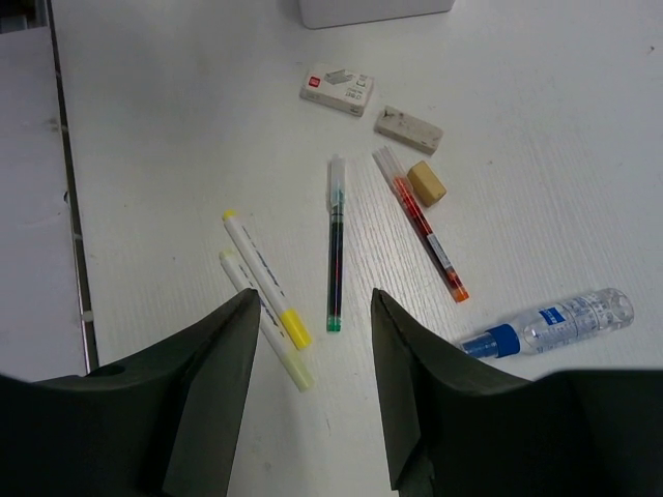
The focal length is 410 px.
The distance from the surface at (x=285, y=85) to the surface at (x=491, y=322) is 26.4cm.
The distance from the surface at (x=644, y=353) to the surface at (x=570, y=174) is 15.7cm.
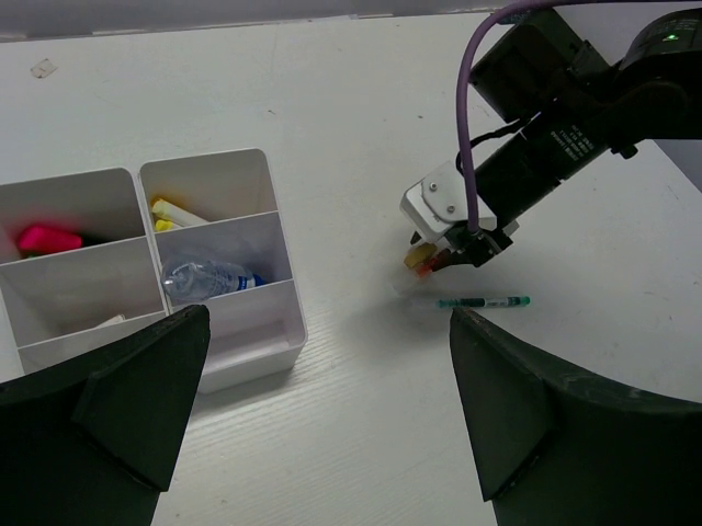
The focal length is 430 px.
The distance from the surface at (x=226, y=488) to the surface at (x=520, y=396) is 32.1cm.
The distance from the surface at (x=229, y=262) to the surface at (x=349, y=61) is 41.0cm.
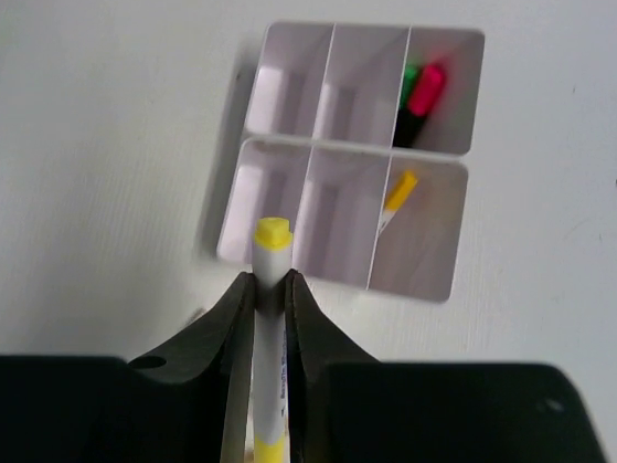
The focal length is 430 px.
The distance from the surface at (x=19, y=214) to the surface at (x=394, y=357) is 34.5cm.
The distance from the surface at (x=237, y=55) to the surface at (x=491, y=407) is 41.0cm.
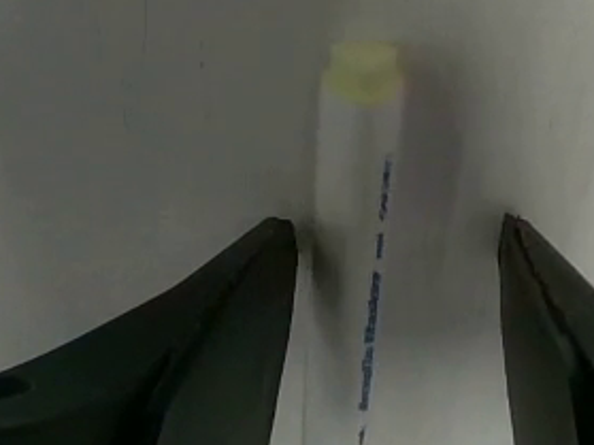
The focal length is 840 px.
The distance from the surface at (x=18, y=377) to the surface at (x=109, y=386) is 1.1cm.
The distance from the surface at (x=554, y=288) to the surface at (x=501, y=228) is 4.1cm.
